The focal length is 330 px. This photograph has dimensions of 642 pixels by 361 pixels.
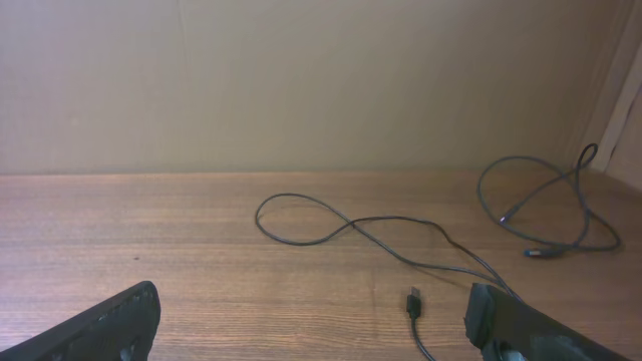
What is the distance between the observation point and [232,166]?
645mm

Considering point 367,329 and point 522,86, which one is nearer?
point 367,329

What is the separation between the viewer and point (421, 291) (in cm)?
34.6

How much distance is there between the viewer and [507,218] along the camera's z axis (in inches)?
18.54

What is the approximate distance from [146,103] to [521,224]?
2.118ft

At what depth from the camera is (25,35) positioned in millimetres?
539

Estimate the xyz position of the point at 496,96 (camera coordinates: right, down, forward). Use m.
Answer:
(0.322, -0.150, 0.584)

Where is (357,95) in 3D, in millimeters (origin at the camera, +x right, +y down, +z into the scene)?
(71, -150, 583)

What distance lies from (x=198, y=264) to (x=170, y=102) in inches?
13.17

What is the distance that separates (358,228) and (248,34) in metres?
0.363

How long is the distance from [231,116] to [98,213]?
26.5 cm

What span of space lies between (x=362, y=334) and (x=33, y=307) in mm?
339

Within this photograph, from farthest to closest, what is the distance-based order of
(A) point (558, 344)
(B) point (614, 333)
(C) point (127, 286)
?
1. (C) point (127, 286)
2. (B) point (614, 333)
3. (A) point (558, 344)

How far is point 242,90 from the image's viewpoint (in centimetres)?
57.9

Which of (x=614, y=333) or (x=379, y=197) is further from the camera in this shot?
(x=379, y=197)

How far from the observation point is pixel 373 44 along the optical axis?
545 millimetres

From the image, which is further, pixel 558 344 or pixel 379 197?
pixel 379 197

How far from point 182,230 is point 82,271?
122 mm

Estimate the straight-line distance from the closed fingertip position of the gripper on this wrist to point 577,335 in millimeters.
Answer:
60

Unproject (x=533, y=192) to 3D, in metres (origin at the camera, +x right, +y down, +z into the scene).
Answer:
(0.362, 0.021, 0.542)

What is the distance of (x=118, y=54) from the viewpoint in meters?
0.552

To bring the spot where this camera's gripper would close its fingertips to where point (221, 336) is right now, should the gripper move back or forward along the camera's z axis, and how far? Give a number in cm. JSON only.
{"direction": "forward", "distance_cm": 20.5}

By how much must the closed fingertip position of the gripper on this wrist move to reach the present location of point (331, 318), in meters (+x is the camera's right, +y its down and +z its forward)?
(0.014, 0.101, 0.222)

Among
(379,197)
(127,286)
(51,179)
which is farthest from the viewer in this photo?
(51,179)

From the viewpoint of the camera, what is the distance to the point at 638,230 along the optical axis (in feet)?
1.443

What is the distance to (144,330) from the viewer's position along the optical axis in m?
0.087

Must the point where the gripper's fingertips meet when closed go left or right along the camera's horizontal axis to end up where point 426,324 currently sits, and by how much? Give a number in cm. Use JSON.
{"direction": "right", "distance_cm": 10.4}
